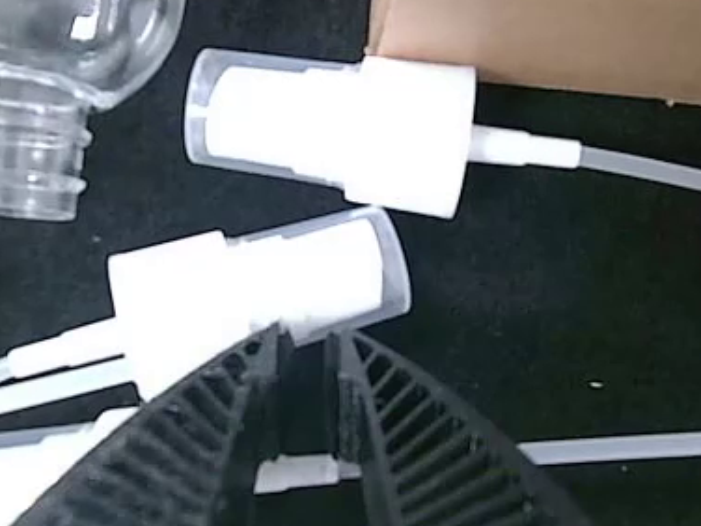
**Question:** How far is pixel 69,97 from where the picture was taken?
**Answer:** 13.0cm

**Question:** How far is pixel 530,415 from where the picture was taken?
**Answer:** 14.7cm

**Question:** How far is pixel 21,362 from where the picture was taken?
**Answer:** 14.3cm

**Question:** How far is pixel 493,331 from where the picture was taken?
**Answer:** 14.7cm

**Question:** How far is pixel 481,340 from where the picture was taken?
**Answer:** 14.7cm

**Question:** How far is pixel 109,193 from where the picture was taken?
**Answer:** 14.6cm

